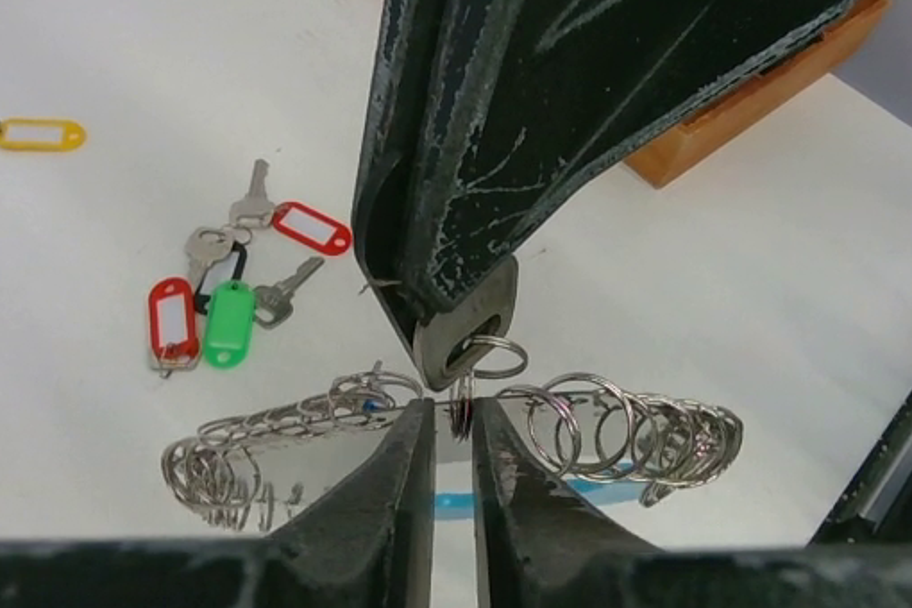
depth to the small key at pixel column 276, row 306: 14 inches
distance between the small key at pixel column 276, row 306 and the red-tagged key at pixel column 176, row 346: 2 inches
